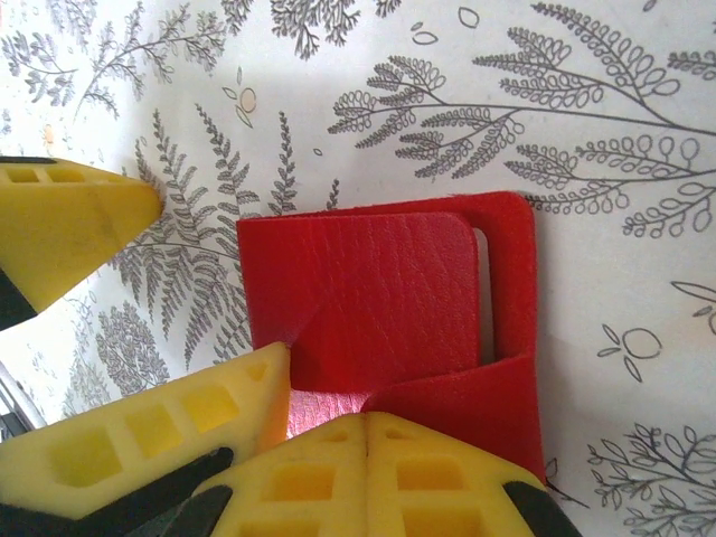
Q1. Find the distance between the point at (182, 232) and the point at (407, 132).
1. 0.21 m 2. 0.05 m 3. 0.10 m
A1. 3

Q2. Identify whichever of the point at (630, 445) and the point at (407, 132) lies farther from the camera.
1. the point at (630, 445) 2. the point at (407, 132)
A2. 2

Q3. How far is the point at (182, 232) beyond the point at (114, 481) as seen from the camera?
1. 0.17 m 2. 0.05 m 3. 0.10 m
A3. 3

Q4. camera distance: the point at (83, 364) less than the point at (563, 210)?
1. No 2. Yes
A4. 1

